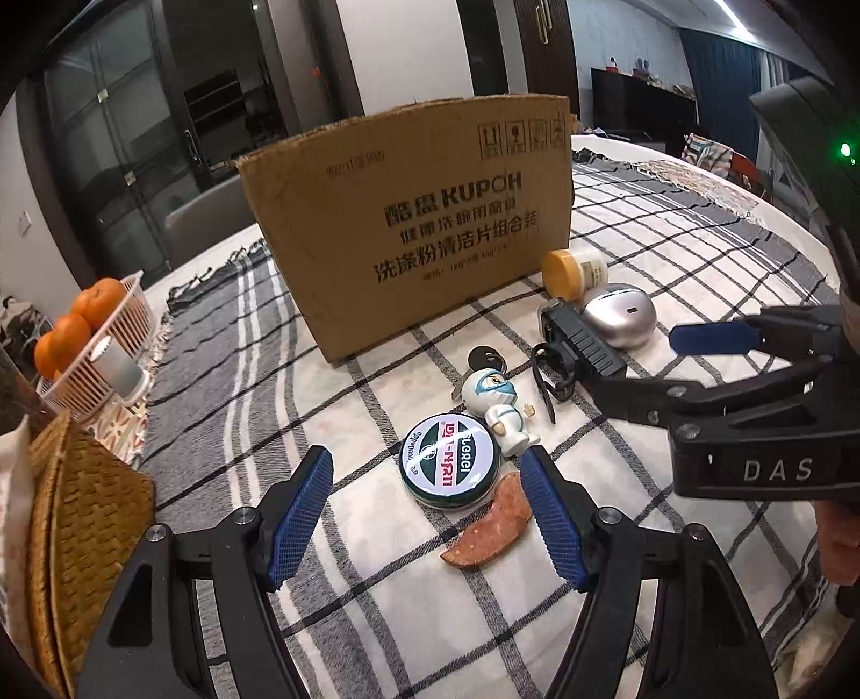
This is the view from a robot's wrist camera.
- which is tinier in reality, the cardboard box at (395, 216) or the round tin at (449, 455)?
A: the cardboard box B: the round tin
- B
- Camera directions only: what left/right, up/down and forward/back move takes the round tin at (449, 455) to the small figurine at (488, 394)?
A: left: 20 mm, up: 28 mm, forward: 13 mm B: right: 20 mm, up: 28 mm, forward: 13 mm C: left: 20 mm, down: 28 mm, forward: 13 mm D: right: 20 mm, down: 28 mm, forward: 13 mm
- B
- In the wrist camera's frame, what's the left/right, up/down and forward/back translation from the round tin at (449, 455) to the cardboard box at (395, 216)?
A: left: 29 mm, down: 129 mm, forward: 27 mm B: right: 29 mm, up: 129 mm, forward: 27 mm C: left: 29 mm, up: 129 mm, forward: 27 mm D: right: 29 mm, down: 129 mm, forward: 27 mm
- C
